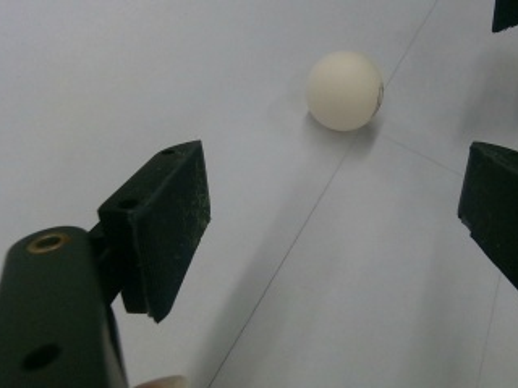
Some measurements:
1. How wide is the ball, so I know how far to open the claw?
38 millimeters
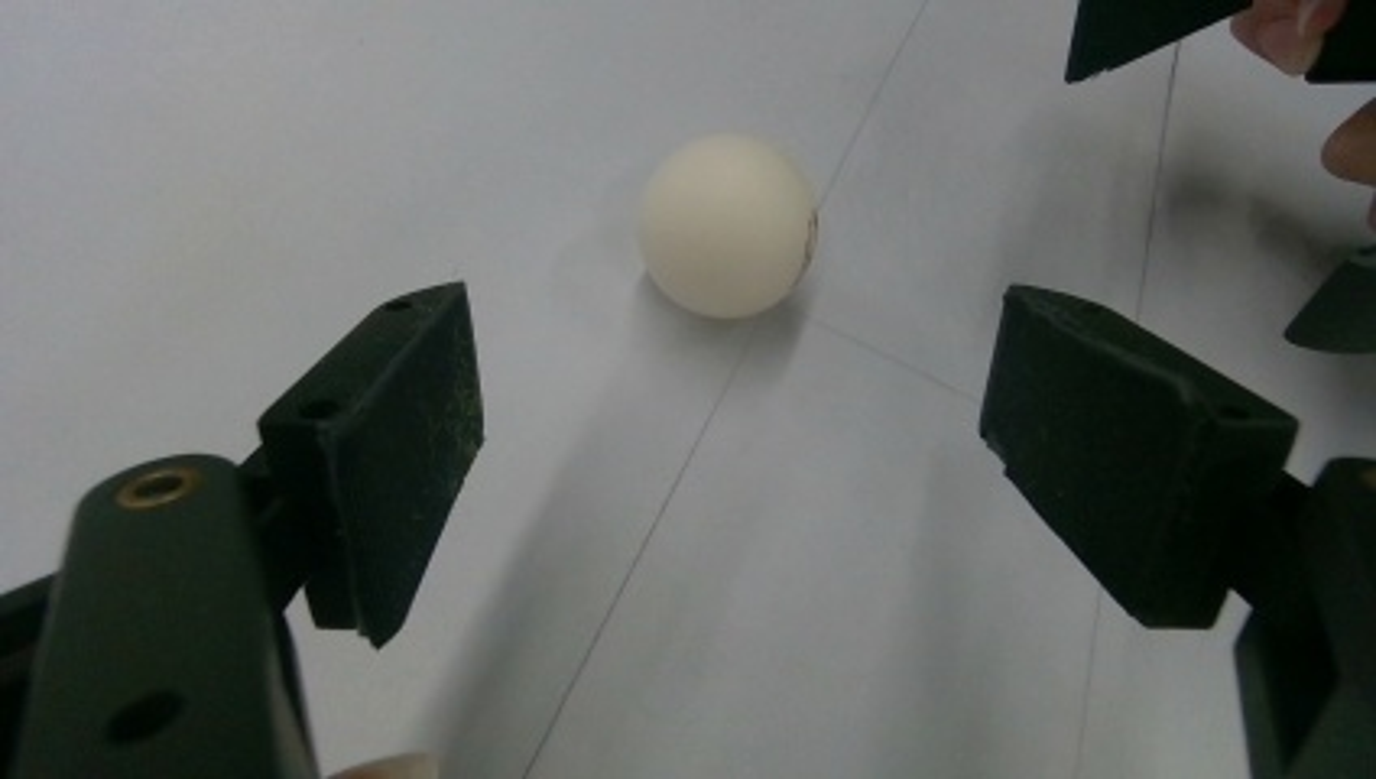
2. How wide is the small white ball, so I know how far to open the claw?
37 millimeters
